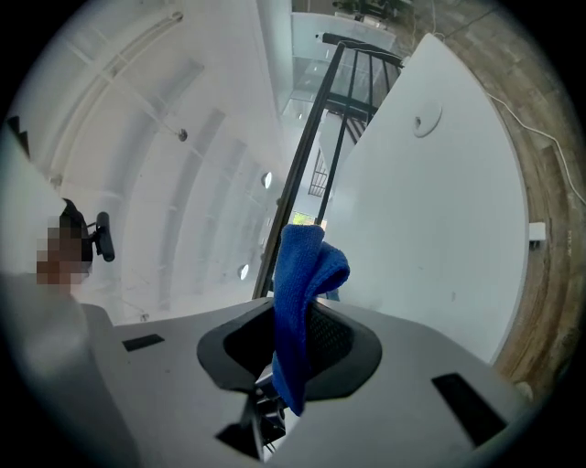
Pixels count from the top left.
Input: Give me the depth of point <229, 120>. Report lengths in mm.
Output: 3058 millimeters
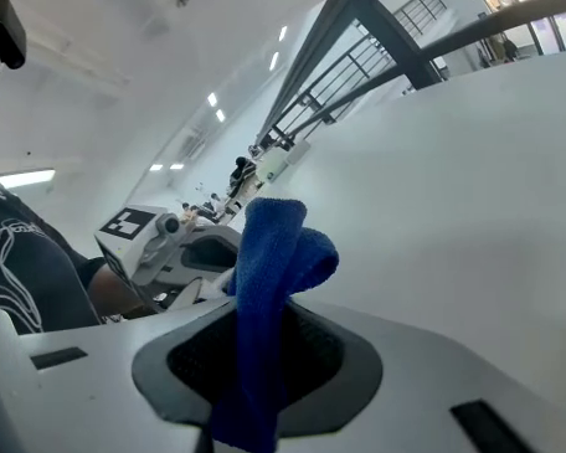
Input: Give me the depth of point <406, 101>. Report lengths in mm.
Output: 276 millimeters
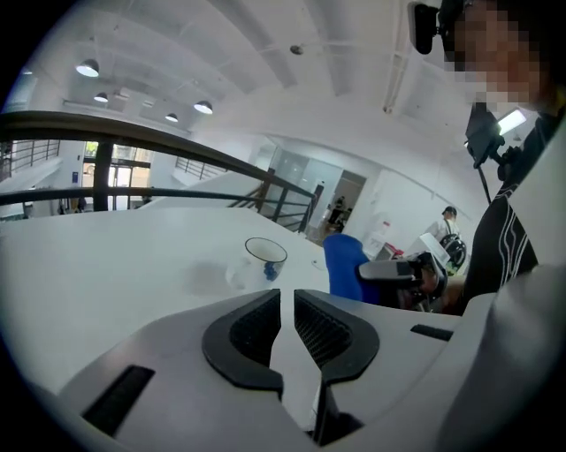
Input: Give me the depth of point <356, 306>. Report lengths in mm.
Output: 75 millimeters
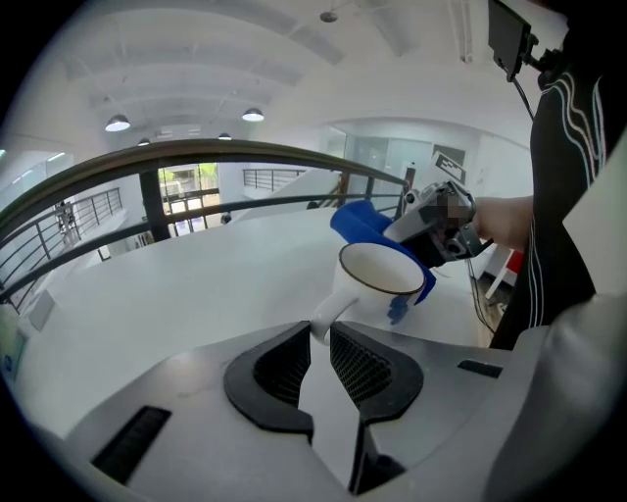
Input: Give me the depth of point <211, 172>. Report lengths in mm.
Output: 4640 millimeters
